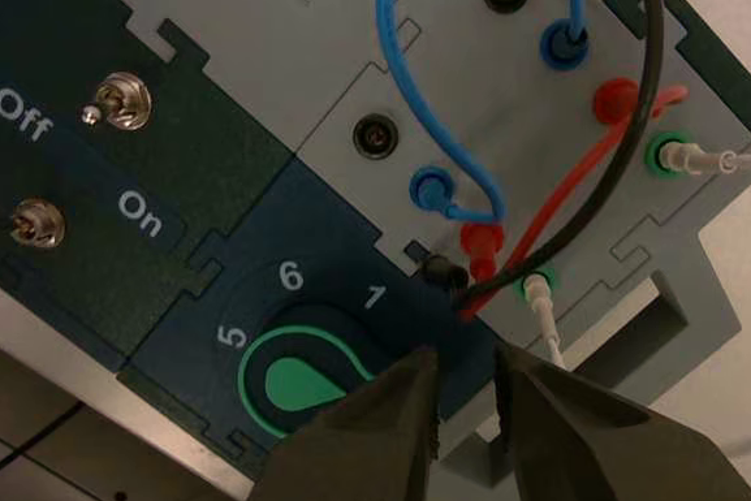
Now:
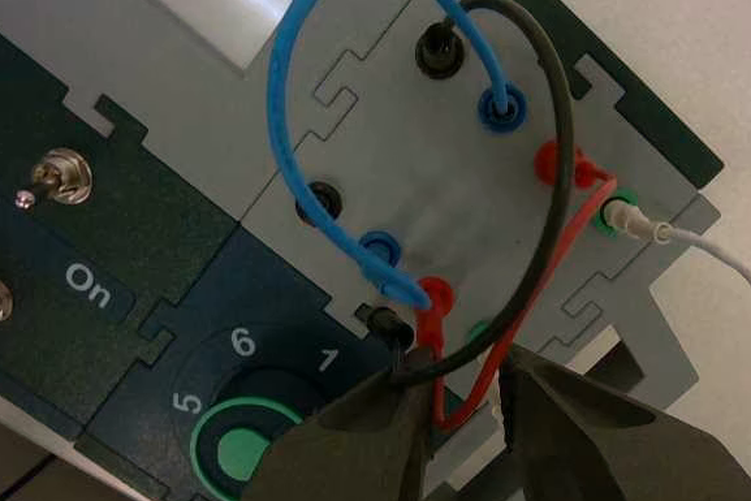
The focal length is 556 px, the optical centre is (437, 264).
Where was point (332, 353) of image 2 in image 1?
[379, 290]
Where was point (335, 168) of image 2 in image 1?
[394, 101]
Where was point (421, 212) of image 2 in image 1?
[477, 149]
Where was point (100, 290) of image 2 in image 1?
[152, 219]
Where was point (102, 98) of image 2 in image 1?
[165, 22]
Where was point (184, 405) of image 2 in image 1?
[228, 338]
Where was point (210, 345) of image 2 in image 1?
[257, 278]
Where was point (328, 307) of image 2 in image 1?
[378, 243]
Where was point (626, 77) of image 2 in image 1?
[689, 16]
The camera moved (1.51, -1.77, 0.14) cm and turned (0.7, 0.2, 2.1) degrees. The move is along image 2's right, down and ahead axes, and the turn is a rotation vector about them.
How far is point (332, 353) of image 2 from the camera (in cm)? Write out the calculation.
Match in image 1: (379, 290)
Lens distortion: small
With the camera's turn undone = (379, 290) rotated by (-0.7, -0.2, -2.1) degrees = (378, 299)
Disparity in y = 299 - 353 = -54 px
Pixels from centre = 299 - 264 = 35 px
Depth = (focal length * move down - pixels from centre * move ahead) / disparity = (556 * (-1.77) - 35 * 0.14) / (-54) = (-984.12 - 4.9) / (-54) = -989.02 / (-54) = 18.3 cm
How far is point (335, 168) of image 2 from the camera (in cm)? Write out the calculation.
Match in image 1: (394, 101)
Lens distortion: small
With the camera's turn undone = (394, 101) rotated by (-0.7, -0.2, -2.1) degrees = (386, 110)
Disparity in y = 110 - 168 = -58 px
Pixels from centre = 110 - 264 = -154 px
Depth = (focal length * move down - pixels from centre * move ahead) / disparity = (556 * (-1.77) - (-154) * 0.14) / (-58) = (-984.12 - (-21.56)) / (-58) = -962.56 / (-58) = 16.6 cm
